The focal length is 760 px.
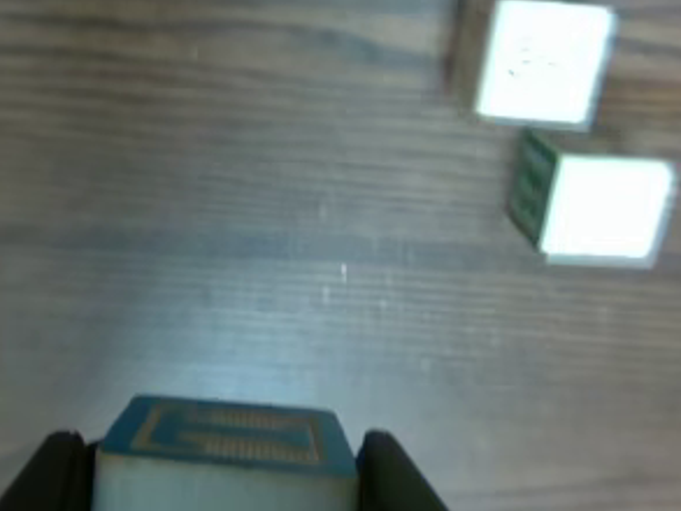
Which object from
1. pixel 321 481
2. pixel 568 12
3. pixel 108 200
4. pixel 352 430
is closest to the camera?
pixel 321 481

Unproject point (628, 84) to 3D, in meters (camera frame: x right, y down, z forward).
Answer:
(0.085, -0.052, 0.243)

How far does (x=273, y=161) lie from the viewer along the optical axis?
239 millimetres

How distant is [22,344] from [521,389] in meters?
0.18

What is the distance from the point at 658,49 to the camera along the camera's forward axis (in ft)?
0.79

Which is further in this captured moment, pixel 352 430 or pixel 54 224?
pixel 352 430

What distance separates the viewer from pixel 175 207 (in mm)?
241

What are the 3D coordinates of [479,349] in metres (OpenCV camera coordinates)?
(0.047, 0.032, 0.278)

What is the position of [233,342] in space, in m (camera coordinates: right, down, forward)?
(-0.038, 0.031, 0.265)

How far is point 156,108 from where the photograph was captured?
22.6cm

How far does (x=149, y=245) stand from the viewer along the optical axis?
0.24 m

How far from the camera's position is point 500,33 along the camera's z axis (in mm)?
201

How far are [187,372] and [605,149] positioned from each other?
0.501ft

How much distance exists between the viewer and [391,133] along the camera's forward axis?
24.0 centimetres

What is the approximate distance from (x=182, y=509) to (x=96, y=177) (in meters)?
0.17

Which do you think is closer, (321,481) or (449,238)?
(321,481)

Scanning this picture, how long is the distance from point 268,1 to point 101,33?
0.05 meters

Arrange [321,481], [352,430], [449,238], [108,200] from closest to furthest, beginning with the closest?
[321,481] < [108,200] < [449,238] < [352,430]

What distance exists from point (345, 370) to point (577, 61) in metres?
0.13

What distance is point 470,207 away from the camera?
0.25 m

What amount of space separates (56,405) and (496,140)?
0.584ft

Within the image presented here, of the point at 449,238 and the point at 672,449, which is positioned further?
the point at 672,449

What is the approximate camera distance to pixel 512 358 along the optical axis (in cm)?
28.1
